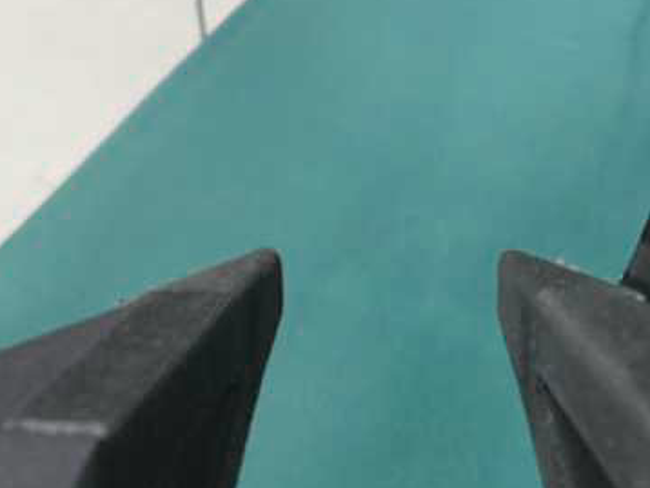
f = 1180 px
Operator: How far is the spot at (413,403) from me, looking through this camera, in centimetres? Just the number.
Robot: 36.0
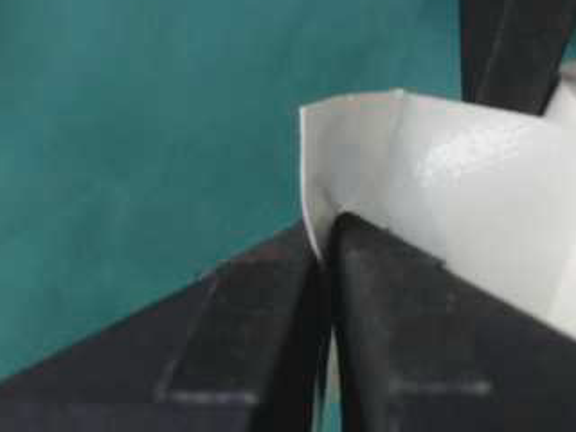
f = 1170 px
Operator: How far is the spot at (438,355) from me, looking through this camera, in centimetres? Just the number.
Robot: 9.4
